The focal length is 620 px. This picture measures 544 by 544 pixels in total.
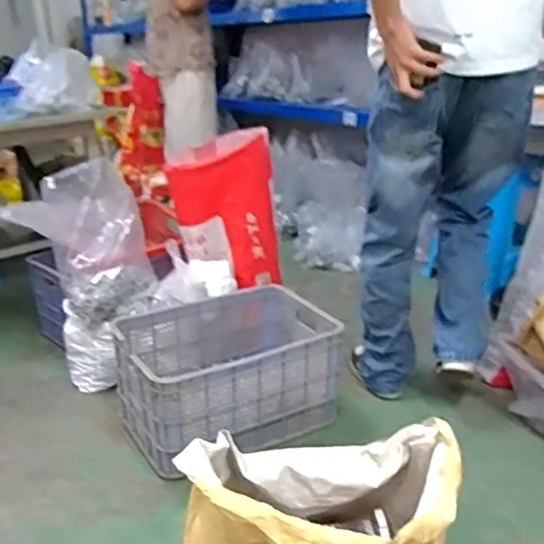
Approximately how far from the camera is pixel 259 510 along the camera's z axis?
0.553 metres

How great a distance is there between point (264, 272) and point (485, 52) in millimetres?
793

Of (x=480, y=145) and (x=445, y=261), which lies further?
(x=445, y=261)

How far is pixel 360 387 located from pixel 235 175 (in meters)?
0.709

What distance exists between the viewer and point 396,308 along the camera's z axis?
1.667 metres

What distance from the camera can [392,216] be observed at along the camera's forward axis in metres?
1.579

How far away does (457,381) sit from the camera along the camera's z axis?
1764 mm

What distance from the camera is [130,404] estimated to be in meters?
1.514

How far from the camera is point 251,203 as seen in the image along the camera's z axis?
1.827 m

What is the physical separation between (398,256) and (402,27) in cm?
52.8

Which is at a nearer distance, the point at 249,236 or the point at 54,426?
the point at 54,426

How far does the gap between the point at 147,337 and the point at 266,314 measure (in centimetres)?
33.1

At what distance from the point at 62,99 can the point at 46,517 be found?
134.7 centimetres

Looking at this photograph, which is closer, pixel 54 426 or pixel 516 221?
pixel 54 426

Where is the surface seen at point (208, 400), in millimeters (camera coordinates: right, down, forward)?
(-145, 290, 1355)

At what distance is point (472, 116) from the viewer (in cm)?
145.3

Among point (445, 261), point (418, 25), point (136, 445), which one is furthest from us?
point (445, 261)

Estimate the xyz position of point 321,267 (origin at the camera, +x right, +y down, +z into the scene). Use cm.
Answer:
(19.4, 0.1, 263.6)

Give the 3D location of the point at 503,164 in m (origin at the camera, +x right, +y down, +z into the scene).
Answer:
(0.529, -0.234, 1.559)

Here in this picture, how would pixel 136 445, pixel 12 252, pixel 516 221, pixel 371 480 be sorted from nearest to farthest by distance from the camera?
1. pixel 371 480
2. pixel 136 445
3. pixel 516 221
4. pixel 12 252

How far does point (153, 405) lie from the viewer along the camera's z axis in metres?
1.306

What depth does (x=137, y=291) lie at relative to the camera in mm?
1749

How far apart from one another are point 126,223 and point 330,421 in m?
0.782
